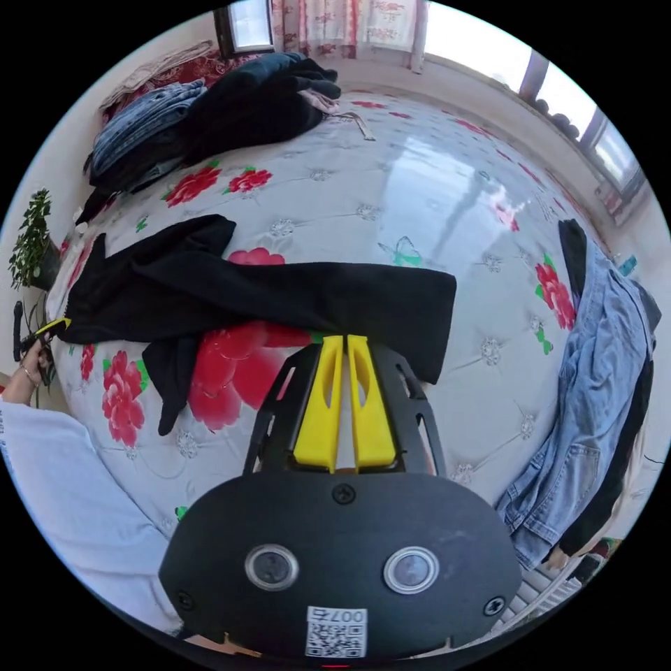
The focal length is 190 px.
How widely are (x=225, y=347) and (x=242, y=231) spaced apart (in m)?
0.179

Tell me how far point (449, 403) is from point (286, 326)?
0.202 metres

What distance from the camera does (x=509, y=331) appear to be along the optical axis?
0.708ft

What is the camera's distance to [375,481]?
46 millimetres

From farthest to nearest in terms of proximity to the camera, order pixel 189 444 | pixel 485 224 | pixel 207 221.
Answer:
pixel 485 224 > pixel 207 221 > pixel 189 444

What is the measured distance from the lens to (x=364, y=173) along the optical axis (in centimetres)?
29.0

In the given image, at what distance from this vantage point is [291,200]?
267 millimetres

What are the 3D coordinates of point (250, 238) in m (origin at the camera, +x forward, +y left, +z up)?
(0.246, 0.124, 0.149)

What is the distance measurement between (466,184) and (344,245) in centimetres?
37.8

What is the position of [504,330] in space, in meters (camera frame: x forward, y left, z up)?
(0.216, -0.239, 0.016)

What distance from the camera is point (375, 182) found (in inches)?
11.15

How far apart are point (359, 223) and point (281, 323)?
0.185 metres

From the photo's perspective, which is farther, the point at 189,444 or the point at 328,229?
the point at 328,229

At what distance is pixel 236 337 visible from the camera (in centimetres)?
20.8

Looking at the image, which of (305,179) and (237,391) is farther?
(305,179)

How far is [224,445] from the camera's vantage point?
0.179m

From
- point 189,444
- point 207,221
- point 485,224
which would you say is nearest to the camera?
point 189,444

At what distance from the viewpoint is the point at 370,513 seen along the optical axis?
0.128 feet

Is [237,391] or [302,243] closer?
[237,391]

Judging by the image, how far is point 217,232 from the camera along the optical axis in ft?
0.724

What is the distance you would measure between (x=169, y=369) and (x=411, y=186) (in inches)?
18.99

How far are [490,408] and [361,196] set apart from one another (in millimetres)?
365

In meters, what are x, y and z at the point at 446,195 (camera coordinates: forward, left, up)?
(0.283, -0.217, 0.285)
